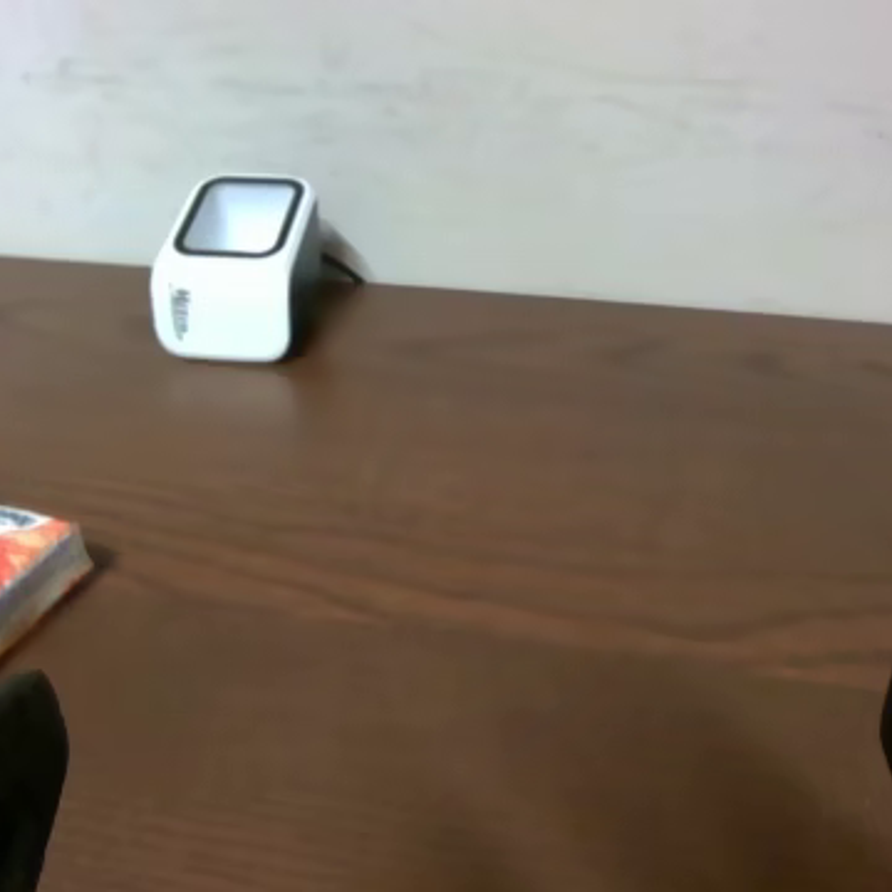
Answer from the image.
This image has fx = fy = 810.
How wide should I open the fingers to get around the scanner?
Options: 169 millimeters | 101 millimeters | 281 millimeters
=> 101 millimeters
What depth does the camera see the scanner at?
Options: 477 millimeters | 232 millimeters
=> 477 millimeters
